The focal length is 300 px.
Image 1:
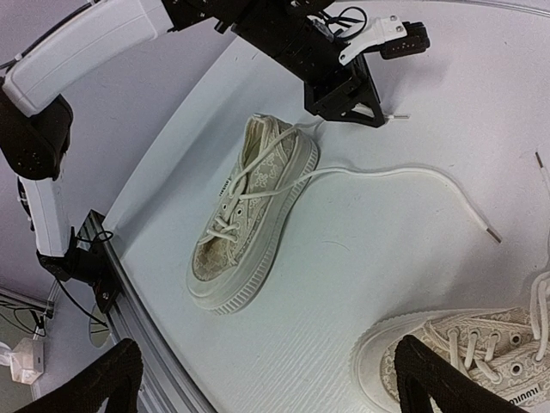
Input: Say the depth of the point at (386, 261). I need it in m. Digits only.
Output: 0.269
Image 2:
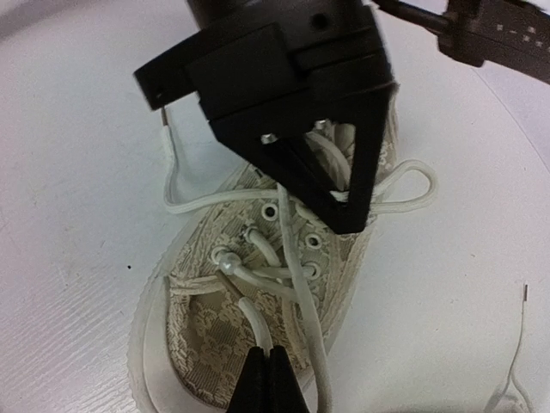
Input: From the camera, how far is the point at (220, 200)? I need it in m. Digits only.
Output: 0.133
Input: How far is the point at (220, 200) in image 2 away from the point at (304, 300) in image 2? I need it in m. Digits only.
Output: 0.059
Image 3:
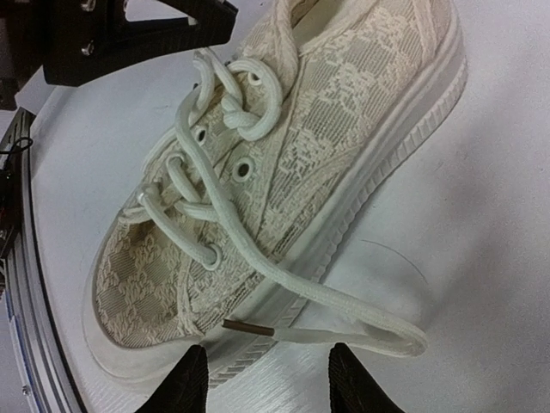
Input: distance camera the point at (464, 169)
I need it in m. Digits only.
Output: 0.113
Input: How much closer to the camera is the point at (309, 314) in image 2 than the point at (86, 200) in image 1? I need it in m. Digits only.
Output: 0.509
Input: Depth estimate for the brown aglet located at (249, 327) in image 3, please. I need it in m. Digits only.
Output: 0.092
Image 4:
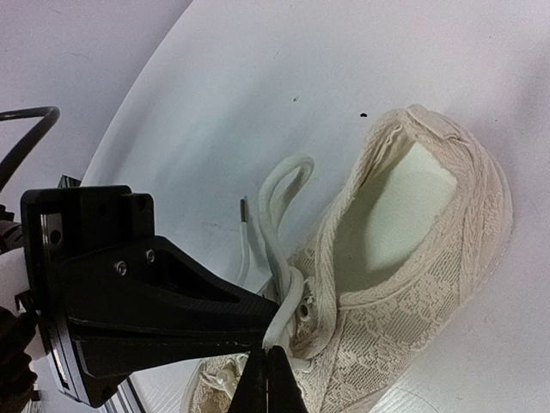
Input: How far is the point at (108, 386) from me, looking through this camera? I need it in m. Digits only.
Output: 0.107
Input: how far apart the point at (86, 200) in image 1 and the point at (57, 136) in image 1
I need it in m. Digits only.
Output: 0.427
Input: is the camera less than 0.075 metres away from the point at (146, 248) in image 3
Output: No.
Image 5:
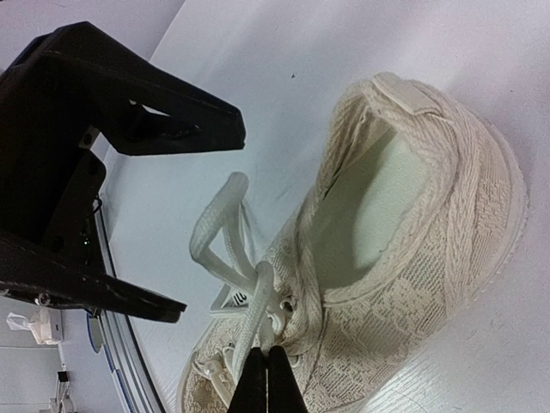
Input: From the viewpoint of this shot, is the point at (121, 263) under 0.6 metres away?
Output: Yes.
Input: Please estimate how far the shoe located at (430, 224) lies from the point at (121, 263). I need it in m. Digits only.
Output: 0.387
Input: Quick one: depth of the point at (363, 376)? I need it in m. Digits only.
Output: 0.082
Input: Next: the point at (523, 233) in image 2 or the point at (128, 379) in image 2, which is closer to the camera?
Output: point at (128, 379) in image 2
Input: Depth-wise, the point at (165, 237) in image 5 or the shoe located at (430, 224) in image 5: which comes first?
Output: shoe located at (430, 224) in image 5
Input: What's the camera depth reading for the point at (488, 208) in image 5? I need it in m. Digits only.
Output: 0.063
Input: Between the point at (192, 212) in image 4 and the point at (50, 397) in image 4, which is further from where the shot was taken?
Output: point at (50, 397) in image 4
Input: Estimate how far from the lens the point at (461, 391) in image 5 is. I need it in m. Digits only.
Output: 0.099
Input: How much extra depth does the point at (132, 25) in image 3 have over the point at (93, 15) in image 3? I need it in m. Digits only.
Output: 0.025
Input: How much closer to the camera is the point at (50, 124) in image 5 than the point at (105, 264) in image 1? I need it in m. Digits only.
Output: 0.434
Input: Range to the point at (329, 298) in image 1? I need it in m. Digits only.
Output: 0.285
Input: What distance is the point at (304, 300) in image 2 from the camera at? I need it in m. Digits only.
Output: 0.126
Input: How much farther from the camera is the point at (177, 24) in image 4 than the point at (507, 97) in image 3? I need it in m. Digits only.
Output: 0.291
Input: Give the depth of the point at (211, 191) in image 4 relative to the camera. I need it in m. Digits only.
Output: 0.250
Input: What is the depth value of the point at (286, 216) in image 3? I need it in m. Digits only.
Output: 0.087
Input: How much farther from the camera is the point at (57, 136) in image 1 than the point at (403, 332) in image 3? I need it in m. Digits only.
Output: 0.164
